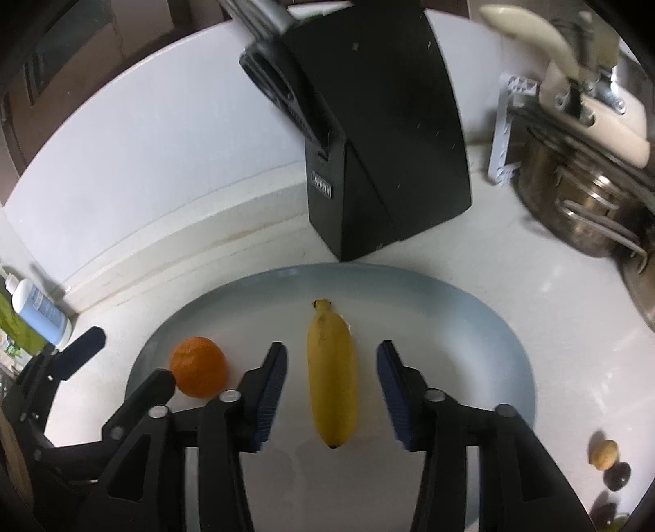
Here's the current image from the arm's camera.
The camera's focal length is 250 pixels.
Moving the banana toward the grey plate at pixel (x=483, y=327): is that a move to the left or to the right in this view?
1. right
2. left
1. right
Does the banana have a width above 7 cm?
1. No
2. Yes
1. No
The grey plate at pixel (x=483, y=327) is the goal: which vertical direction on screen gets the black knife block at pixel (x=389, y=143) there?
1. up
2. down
2. down
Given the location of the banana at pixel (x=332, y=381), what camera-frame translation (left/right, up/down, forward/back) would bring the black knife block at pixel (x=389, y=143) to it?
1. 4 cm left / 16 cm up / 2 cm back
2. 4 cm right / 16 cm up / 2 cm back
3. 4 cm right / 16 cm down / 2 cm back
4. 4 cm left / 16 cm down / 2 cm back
4. 4 cm left / 16 cm down / 2 cm back
